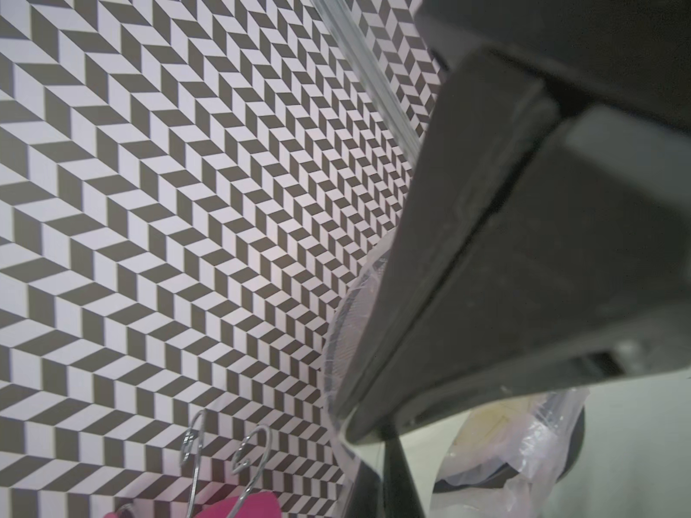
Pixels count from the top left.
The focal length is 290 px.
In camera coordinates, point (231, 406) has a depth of 40.2 cm.
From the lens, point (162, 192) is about 35.2 cm away.
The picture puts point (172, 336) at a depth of 36.0 cm.
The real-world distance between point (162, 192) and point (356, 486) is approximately 37.3 cm.
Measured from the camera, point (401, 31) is 50.0 cm away.
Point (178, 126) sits 36.1 cm from the camera.
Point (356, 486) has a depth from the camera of 6.6 cm.
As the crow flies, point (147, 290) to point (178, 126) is 17.9 cm.
